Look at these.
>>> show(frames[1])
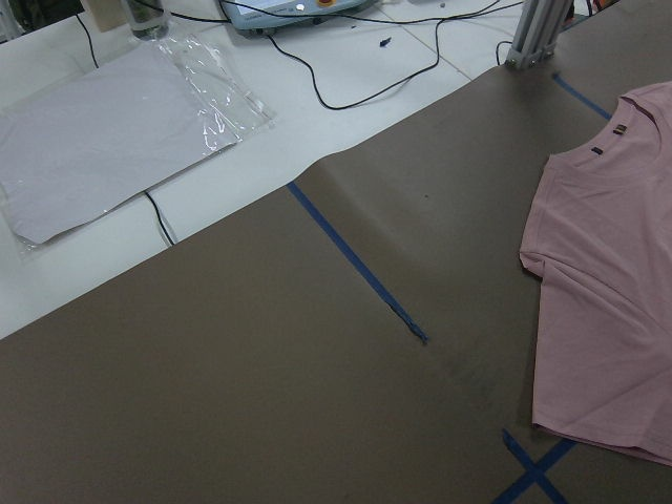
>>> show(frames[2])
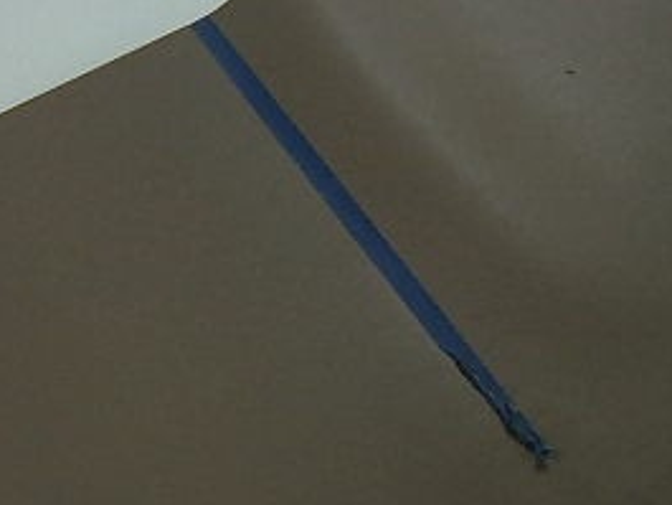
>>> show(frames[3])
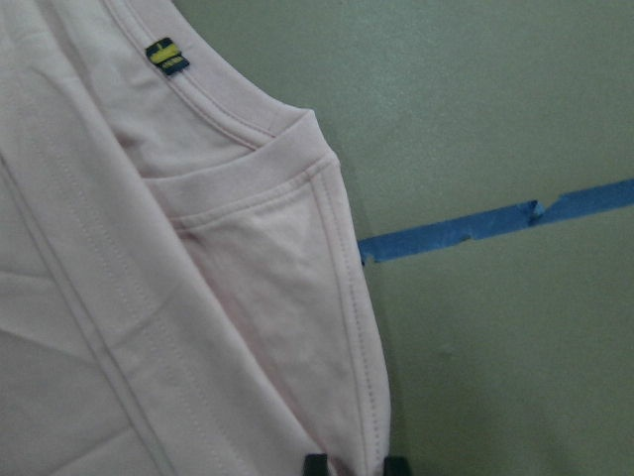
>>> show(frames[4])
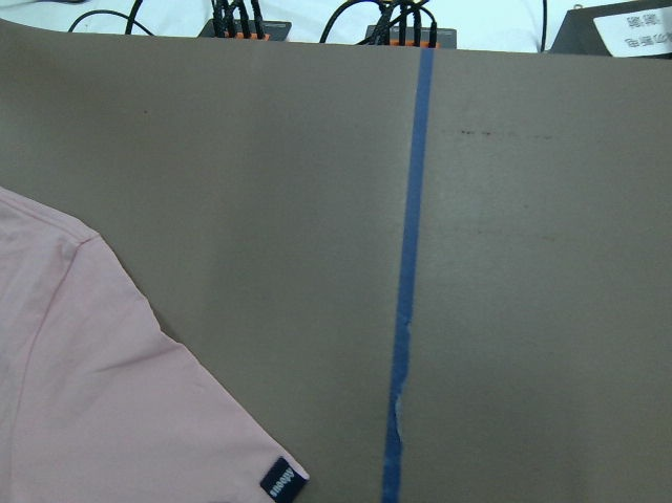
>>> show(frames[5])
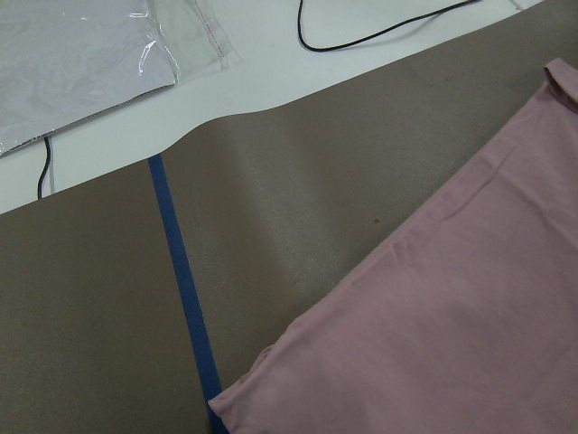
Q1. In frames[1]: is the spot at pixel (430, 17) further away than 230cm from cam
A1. no

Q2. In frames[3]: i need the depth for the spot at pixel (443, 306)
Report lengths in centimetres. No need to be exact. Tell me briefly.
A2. The spot at pixel (443, 306) sits 17cm from the camera.

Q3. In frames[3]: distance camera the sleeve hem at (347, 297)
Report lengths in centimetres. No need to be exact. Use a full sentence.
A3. The z-distance from the camera to the sleeve hem at (347, 297) is 16cm.

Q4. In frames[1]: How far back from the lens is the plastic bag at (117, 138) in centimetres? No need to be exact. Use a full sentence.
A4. Along the camera's viewing axis, the plastic bag at (117, 138) is 77cm out.

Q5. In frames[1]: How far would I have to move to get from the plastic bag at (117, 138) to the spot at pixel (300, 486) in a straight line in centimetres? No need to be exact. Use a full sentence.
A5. The real-world distance between the plastic bag at (117, 138) and the spot at pixel (300, 486) is approximately 61cm.

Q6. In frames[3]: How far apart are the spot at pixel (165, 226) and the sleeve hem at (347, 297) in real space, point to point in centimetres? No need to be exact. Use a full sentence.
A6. The Euclidean distance from the spot at pixel (165, 226) to the sleeve hem at (347, 297) measures 7cm.

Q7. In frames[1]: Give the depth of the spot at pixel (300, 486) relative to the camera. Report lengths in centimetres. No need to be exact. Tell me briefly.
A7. The depth at the spot at pixel (300, 486) is 42cm.

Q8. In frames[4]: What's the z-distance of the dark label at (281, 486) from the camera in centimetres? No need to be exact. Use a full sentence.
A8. From the lens, the dark label at (281, 486) is about 28cm away.

